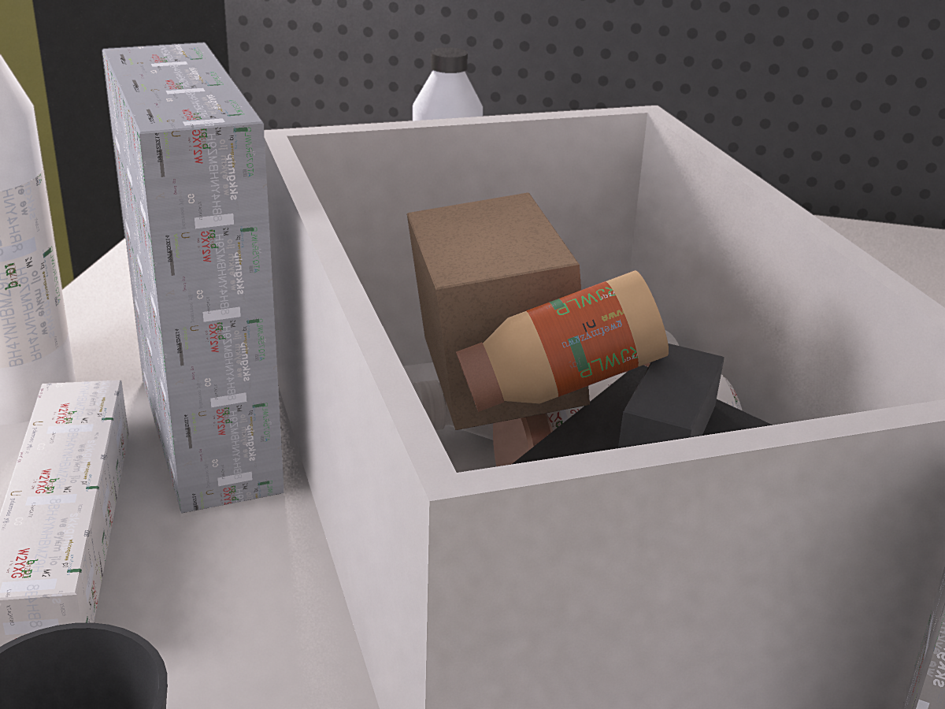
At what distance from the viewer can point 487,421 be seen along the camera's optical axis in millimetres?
587

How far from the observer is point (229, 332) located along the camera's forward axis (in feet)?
1.970

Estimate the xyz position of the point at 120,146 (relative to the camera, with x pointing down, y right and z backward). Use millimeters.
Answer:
(-116, -196, -644)

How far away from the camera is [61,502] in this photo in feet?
1.912

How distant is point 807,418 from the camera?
0.610 meters

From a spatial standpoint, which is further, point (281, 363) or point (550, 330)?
point (281, 363)

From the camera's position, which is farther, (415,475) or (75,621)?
(75,621)

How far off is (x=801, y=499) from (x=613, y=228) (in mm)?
381

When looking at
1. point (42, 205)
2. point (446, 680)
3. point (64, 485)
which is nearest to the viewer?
point (446, 680)

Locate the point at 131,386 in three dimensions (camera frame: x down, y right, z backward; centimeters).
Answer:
(2.1, -22.3, -75.8)

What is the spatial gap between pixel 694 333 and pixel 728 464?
1.047 ft

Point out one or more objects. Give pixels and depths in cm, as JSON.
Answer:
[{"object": "box", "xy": [485, 288], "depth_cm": 55.4}]

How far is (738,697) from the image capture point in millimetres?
477

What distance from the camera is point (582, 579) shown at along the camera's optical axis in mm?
417

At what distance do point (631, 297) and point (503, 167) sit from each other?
23.7 centimetres

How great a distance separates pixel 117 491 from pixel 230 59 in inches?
24.12

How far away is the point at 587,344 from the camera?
523 millimetres

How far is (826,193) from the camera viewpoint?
1078 millimetres
